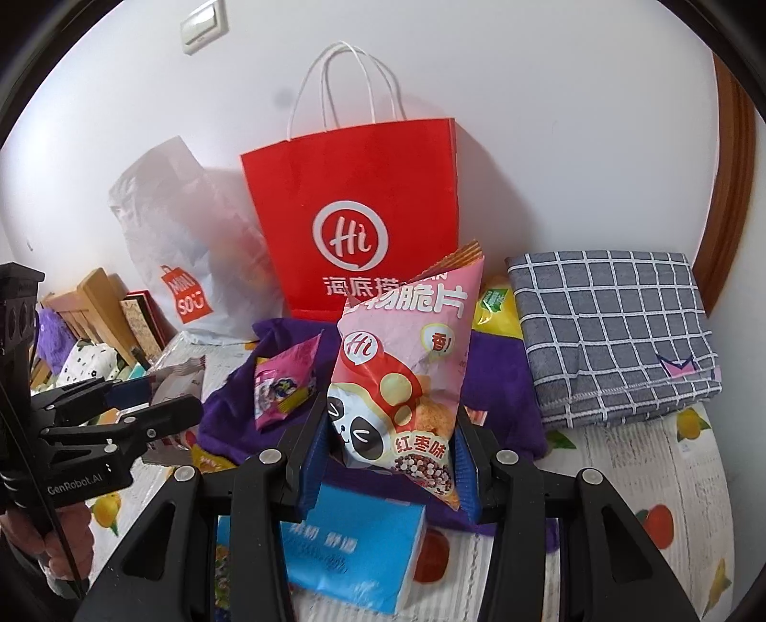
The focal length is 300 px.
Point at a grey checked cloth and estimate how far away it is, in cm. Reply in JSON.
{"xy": [615, 331], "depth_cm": 29.2}
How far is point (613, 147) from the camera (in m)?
0.249
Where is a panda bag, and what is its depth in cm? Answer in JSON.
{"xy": [400, 366], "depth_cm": 9.1}
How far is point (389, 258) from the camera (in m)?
0.309
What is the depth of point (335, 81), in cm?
26.8
